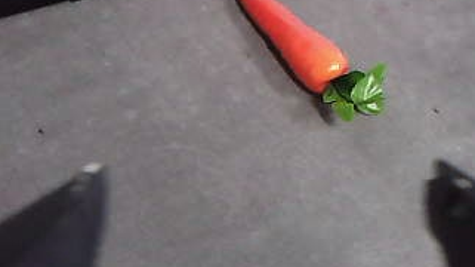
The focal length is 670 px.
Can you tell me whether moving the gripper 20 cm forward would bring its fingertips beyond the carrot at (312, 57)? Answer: No.
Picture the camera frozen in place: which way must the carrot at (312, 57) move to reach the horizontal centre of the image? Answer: Left.
